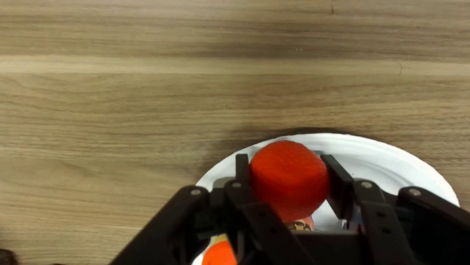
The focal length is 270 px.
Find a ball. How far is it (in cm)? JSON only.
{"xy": [289, 180], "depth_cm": 13.7}
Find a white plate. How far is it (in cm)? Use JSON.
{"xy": [367, 149], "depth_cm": 16.9}
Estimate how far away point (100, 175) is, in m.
0.23
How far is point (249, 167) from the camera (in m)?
0.15
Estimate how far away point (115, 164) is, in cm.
22.4
